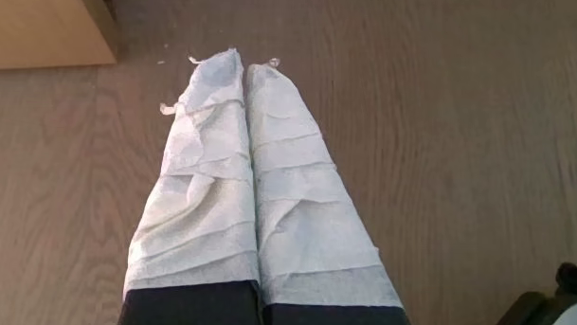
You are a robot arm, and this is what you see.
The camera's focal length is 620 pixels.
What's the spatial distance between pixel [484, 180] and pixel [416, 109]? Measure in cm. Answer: 11.0 centimeters
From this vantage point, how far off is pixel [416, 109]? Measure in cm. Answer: 77.4 centimeters
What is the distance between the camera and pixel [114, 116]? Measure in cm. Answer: 74.0 centimeters
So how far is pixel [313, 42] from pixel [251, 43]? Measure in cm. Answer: 7.7 centimeters
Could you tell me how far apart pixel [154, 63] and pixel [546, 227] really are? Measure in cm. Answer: 49.1 centimeters
